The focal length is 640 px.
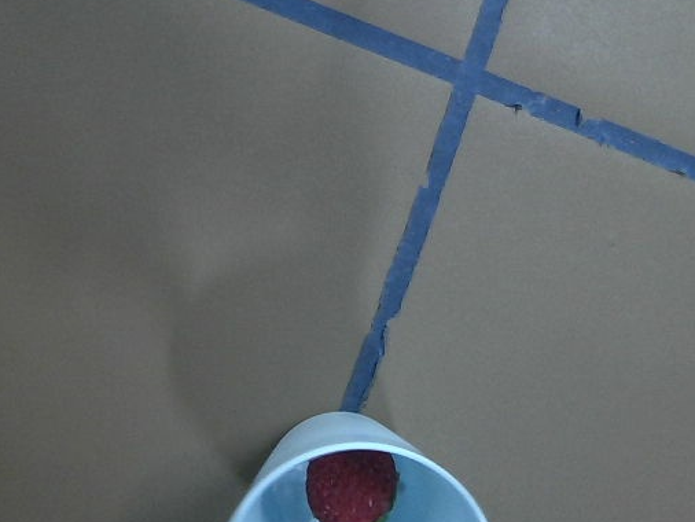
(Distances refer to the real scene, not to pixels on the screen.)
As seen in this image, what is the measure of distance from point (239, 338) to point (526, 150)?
0.137 m

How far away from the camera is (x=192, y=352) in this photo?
0.246 metres

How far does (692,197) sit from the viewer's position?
26.8 centimetres

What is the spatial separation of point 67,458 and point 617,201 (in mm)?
240

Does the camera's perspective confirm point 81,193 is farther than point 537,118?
No

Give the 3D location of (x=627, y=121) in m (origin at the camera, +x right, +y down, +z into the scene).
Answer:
(0.115, -0.057, 0.262)

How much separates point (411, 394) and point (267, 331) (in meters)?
0.063

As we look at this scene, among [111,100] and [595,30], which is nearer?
[111,100]

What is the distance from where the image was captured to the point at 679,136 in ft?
0.870

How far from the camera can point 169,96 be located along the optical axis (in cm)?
23.9

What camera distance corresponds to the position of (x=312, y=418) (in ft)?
0.829

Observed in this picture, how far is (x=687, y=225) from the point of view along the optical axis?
0.880ft

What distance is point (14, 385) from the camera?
0.782 feet

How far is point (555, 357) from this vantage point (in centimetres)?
26.5

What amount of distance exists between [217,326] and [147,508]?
0.249 feet

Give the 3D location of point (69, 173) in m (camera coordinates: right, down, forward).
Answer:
(-0.103, -0.032, 0.236)

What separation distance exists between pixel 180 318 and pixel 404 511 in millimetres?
113

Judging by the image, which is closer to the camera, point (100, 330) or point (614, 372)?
point (100, 330)

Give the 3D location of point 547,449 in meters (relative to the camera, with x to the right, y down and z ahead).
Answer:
(0.083, 0.079, 0.267)

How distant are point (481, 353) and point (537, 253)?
0.047 metres

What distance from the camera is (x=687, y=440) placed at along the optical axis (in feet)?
0.901
